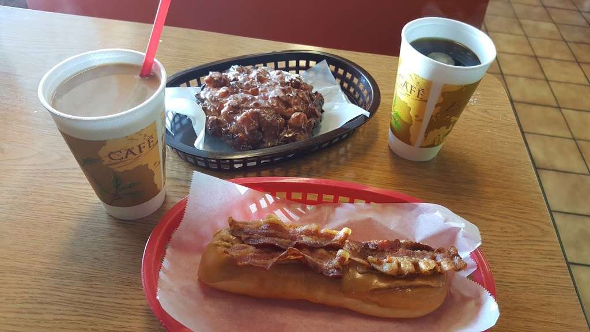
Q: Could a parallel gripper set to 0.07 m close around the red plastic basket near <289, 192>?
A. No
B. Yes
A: A. No
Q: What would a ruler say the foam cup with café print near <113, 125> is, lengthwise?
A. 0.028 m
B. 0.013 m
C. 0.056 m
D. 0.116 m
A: D. 0.116 m
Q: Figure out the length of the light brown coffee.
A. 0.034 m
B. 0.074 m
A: B. 0.074 m
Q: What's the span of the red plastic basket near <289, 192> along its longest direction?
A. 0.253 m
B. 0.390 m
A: A. 0.253 m
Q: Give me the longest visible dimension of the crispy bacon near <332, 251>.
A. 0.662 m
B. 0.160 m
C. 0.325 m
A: B. 0.160 m
